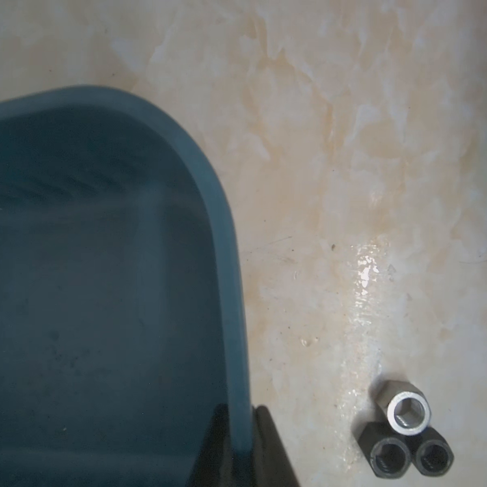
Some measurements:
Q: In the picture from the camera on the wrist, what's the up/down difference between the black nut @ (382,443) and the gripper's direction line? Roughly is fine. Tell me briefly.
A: Looks like 3 inches down.
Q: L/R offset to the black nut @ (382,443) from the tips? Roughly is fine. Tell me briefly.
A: Roughly 3 inches to the right for the black nut @ (382,443).
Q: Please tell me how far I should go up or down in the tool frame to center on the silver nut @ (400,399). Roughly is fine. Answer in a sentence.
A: The up/down offset of the silver nut @ (400,399) from the tool axis, in the end effector's frame, is 2 inches down.
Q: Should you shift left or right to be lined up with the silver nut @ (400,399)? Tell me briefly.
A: Right for the silver nut @ (400,399).
